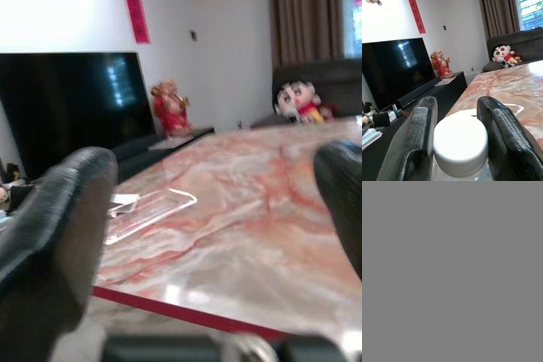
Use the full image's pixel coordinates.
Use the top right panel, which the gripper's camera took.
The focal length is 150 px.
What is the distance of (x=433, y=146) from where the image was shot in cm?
7.0

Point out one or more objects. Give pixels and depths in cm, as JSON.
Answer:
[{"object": "white screw cap", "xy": [461, 142], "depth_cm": 7.0}]

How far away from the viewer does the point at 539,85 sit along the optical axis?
60.9 centimetres

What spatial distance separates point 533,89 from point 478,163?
1.966 feet

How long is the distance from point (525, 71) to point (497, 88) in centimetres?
25.3

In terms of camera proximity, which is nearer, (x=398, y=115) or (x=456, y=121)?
(x=456, y=121)

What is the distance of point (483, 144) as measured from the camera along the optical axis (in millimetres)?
69

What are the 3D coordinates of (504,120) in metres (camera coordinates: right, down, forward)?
(0.022, 0.013, 0.065)

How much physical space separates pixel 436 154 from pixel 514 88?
0.643 m

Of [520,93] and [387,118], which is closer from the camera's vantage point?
[520,93]

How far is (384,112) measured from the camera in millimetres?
1080

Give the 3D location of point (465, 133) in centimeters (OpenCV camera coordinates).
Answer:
(0.6, 2.0, 7.3)

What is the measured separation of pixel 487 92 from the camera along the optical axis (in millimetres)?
695

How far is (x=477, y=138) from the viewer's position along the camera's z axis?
0.232 feet

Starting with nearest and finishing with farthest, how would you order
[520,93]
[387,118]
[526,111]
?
[526,111] < [520,93] < [387,118]

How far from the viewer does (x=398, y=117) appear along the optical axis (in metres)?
1.165

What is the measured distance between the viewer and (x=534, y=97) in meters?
0.525

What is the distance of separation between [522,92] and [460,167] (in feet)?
1.922
